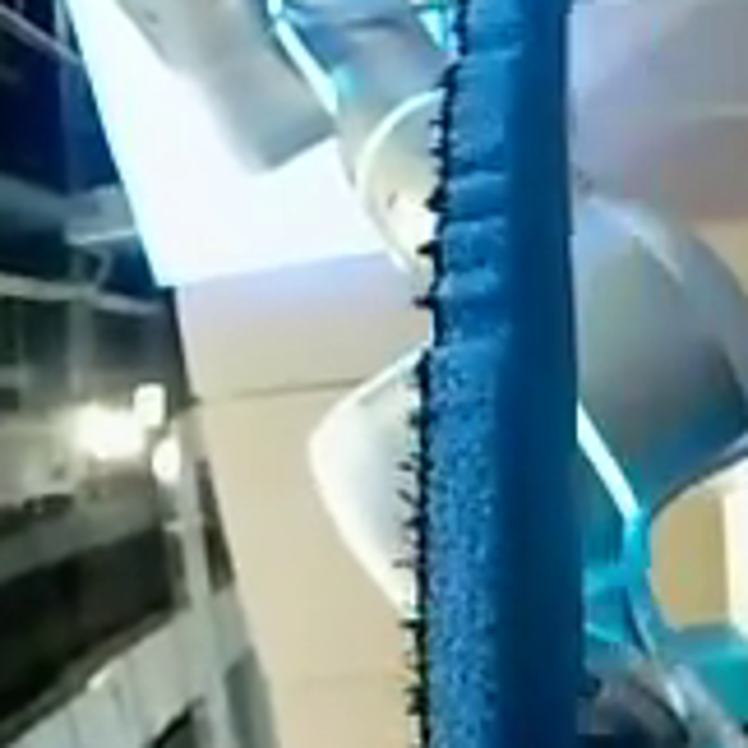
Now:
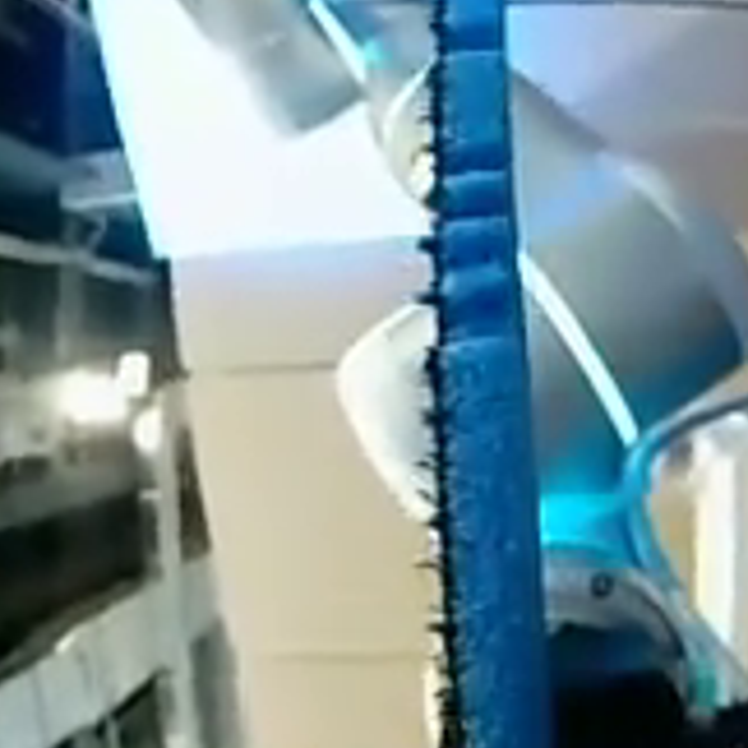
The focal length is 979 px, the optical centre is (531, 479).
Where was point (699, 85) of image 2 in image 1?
[695, 81]
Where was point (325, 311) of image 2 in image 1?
[331, 329]
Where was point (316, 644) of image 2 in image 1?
[349, 665]
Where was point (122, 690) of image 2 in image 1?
[159, 723]
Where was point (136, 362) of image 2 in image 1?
[150, 393]
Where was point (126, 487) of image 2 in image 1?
[150, 520]
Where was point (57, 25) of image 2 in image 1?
[49, 62]
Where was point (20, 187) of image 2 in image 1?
[24, 226]
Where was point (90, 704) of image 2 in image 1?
[127, 738]
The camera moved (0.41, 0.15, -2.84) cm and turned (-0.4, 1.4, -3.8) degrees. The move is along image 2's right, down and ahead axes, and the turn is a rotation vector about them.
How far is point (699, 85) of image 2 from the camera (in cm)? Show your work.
Same point in image 1: (695, 81)
Lens distortion: too large to triangulate
Depth by eye ≈ 201.5 cm
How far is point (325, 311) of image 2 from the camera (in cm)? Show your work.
Same point in image 1: (331, 329)
Lens distortion: small
With the camera's turn undone = (331, 329) rotated by (0.4, -1.4, 3.8) degrees = (316, 307)
Parallax in x = 316 - 325 = -9 px, too small to triangulate
Depth by eye ≈ 217.9 cm
